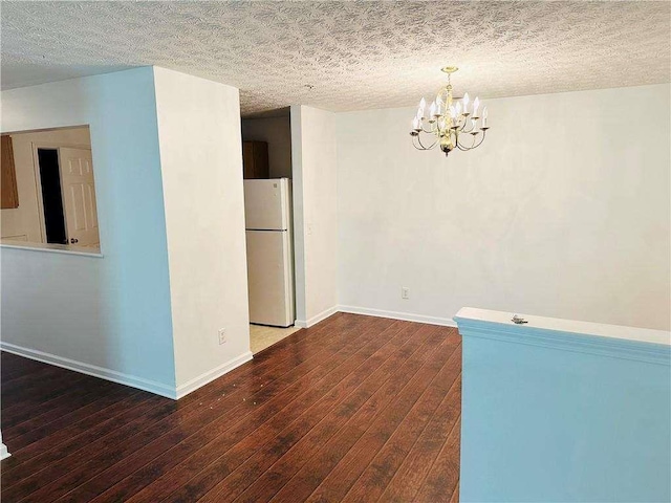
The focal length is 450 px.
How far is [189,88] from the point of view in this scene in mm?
3268

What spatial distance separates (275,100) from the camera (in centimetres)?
431

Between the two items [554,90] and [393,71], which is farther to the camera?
[554,90]

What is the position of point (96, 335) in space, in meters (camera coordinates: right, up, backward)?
(-1.92, -0.68, -3.66)

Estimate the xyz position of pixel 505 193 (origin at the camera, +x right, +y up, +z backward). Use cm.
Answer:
(167, 57, -445)

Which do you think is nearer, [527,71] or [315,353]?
[527,71]

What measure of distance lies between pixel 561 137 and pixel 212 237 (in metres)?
3.24

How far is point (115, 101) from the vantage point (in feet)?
10.5

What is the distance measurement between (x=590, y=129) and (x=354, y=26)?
2830mm

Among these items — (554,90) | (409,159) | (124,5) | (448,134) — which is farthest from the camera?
(409,159)

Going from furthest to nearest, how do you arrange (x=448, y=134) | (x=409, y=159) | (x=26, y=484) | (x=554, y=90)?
(x=409, y=159), (x=554, y=90), (x=448, y=134), (x=26, y=484)

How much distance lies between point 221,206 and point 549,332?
8.75ft

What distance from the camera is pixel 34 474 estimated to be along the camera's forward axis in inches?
97.2

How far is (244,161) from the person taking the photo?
535 cm

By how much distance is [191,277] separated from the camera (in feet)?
11.1

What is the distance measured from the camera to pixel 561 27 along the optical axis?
2326 millimetres

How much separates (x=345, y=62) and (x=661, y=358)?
2.35m

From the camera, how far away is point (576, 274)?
4.25 m

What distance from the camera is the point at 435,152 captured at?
4.72 metres

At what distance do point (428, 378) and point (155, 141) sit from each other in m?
2.68

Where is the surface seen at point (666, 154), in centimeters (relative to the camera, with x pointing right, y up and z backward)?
(278, 82, -382)

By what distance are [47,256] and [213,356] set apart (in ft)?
5.48
